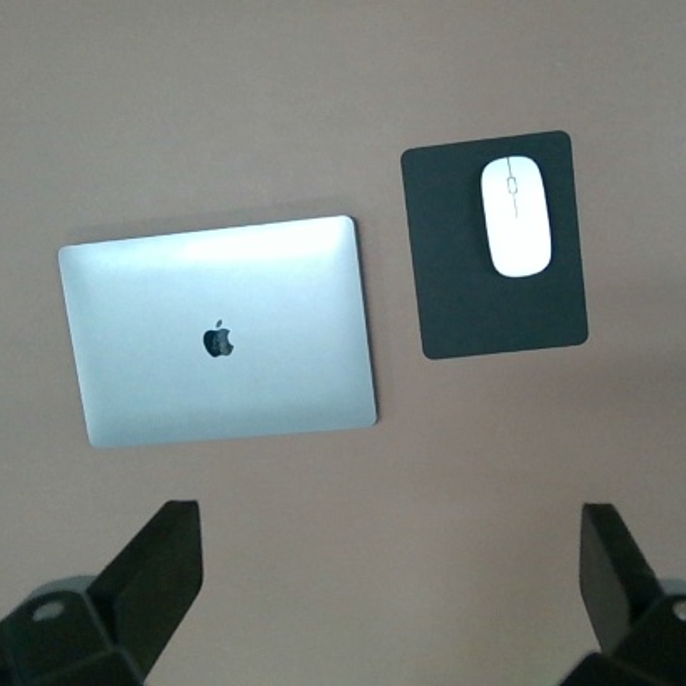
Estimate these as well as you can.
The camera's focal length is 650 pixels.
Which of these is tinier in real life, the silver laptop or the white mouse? The white mouse.
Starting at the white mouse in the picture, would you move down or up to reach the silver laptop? Down.
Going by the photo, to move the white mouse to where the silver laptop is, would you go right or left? Left.
